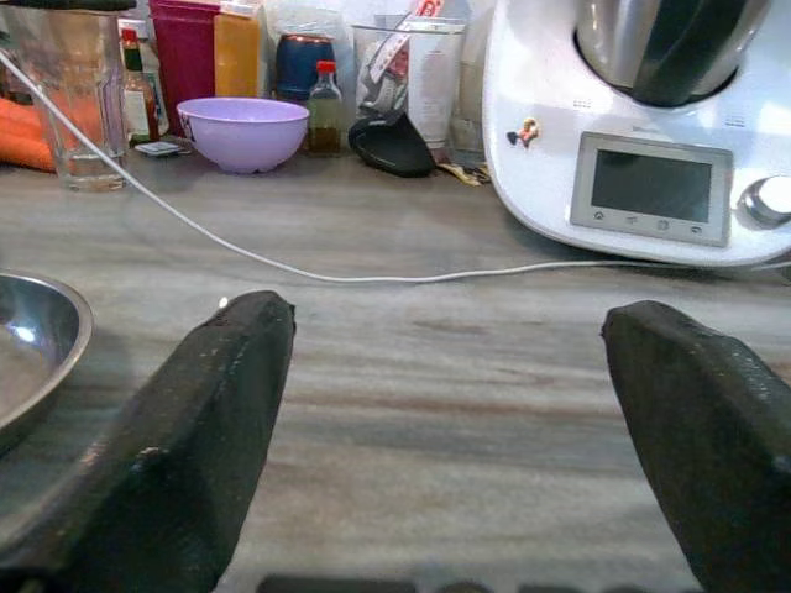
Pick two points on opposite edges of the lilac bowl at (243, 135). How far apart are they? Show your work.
Physical size ≈ 11.8 cm
Opposite edges: (187, 135), (303, 135)
Size in pixels = 303 − 187 = 116 px
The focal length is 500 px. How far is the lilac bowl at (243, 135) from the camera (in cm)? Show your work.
Distance = focal length × physical size ÷ size in pixels = 500 × 11.8 ÷ 116 = 50.9 cm
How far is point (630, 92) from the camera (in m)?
0.426
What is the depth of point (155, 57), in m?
0.590
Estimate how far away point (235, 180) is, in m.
0.523
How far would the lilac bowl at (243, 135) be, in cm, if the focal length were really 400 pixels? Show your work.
Distance = focal length × physical size ÷ size in pixels = 400 × 11.8 ÷ 116 = 40.7 cm
